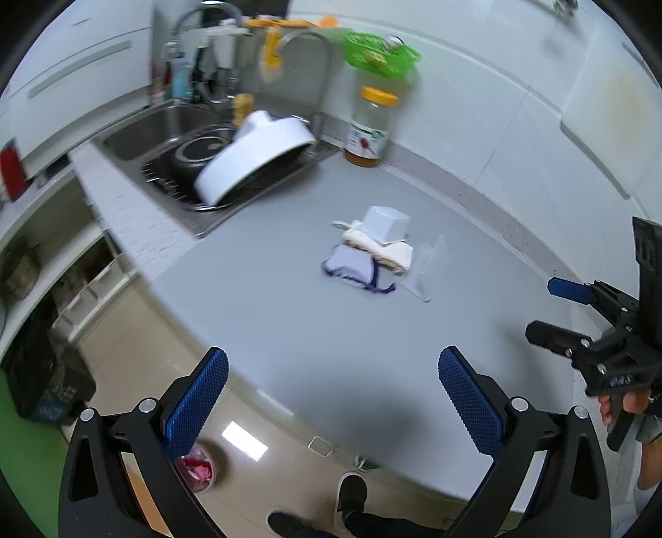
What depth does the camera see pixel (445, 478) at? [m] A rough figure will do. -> 0.21
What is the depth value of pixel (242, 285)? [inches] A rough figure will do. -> 12
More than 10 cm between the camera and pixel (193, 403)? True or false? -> False
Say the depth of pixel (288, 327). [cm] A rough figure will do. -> 28
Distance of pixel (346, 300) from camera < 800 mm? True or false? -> True
